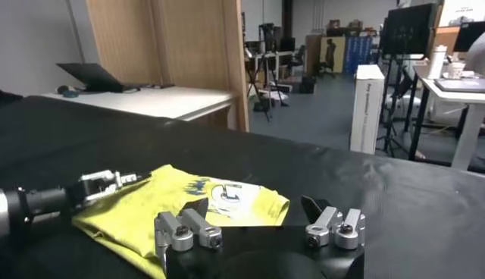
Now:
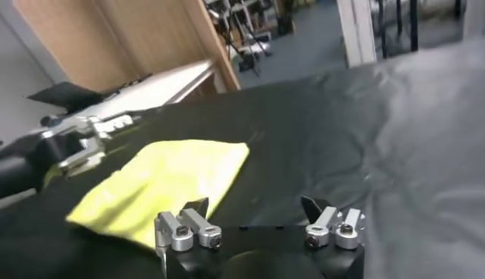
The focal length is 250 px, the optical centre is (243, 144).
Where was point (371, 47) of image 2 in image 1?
[374, 136]
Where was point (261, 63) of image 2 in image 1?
[275, 110]
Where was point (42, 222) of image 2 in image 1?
[30, 185]
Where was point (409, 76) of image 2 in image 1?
[390, 177]
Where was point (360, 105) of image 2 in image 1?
[343, 186]
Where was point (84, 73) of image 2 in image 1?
[115, 61]
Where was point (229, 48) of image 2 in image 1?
[250, 86]
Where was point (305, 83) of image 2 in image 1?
[305, 149]
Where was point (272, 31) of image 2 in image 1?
[294, 86]
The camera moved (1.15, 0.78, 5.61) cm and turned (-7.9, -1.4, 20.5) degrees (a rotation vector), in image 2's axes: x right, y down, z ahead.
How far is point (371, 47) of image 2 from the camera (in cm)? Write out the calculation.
Match in image 1: (374, 136)
Lens distortion: small
Corrected for the turn = (374, 136) rotated by (7.9, 1.4, -20.5) degrees = (368, 53)
Disparity in y = 53 − 47 = 6 px, too small to triangulate
Estimated depth ≈ 108.8 cm
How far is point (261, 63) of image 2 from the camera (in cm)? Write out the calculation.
Match in image 1: (275, 110)
Lens distortion: small
Corrected for the turn = (275, 110) rotated by (7.9, 1.4, -20.5) degrees = (262, 64)
Disparity in x = 262 − 261 = 1 px, too small to triangulate
Estimated depth ≈ 385.9 cm
